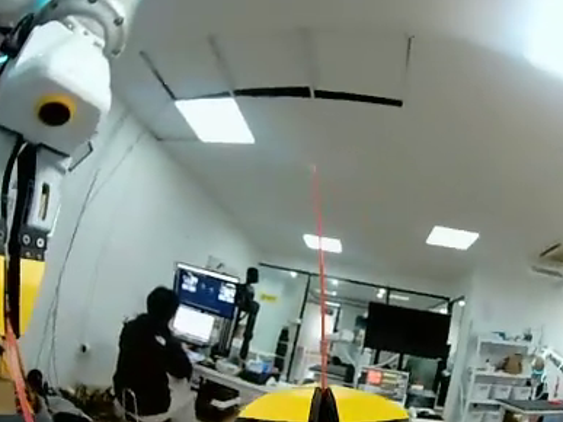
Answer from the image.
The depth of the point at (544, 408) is 59.3 in.
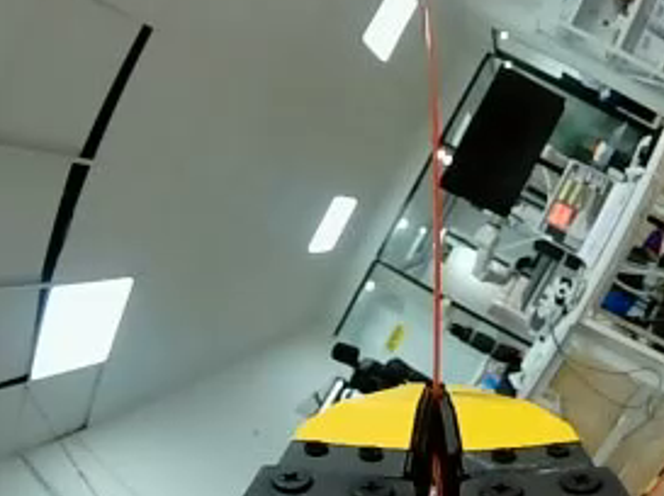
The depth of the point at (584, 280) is 66.9 in.
